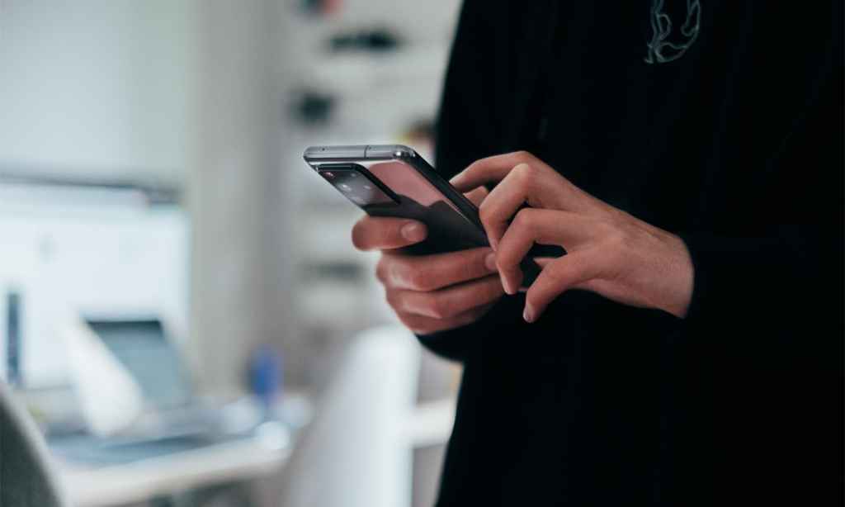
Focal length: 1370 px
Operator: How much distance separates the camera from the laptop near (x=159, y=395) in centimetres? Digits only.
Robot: 278.9
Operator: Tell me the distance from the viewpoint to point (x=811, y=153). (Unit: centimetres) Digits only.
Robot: 100.6
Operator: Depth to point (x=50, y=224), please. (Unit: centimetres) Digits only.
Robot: 255.7
